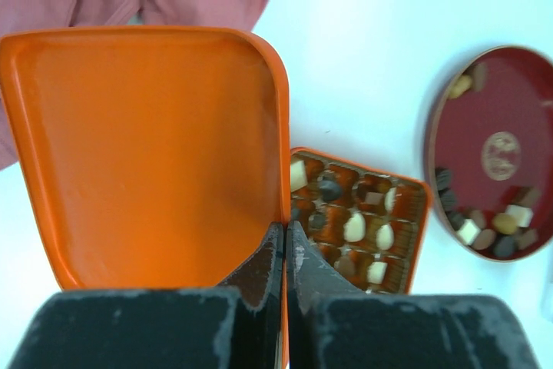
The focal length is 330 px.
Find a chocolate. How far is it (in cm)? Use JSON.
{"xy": [485, 240], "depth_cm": 45.8}
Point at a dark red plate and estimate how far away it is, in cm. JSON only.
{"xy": [505, 134], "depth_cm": 48.0}
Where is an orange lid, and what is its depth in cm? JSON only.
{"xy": [147, 109], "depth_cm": 14.2}
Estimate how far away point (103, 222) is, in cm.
16.6
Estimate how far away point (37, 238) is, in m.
0.303
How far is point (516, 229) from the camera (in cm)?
47.9
